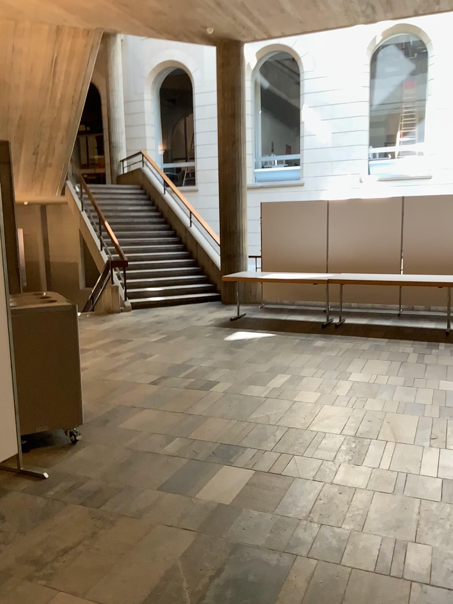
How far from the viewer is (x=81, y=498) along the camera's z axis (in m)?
3.06

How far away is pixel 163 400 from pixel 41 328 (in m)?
1.45

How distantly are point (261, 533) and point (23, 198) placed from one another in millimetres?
3685

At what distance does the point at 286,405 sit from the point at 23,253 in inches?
110

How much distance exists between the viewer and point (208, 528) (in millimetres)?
2726

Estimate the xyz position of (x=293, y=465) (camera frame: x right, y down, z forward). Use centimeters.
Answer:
(43, 105, 341)

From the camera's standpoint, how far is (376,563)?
7.94 feet

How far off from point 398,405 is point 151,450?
2063 millimetres

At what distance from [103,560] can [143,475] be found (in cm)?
84

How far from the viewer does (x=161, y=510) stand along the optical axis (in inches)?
114

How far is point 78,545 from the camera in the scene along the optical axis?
2612 millimetres

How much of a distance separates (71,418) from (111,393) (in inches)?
40.4

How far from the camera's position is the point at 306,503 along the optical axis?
295 cm

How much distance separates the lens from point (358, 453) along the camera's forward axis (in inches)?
140

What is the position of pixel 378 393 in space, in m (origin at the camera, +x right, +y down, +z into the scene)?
(1.34, 0.80, 4.69)

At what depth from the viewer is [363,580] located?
2.31m

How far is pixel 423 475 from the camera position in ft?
10.6

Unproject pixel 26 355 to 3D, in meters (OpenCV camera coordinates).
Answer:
(-1.32, 0.35, 3.52)
